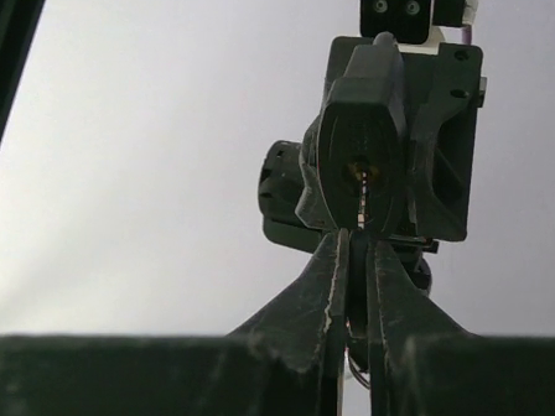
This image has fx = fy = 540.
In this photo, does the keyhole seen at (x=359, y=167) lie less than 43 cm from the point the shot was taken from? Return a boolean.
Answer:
True
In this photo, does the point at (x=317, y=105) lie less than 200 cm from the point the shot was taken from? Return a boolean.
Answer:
True
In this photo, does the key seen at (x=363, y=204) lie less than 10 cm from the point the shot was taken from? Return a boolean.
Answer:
False
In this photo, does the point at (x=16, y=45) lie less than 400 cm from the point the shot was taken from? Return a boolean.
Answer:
True
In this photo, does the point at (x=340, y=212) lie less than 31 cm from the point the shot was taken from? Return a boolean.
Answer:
True
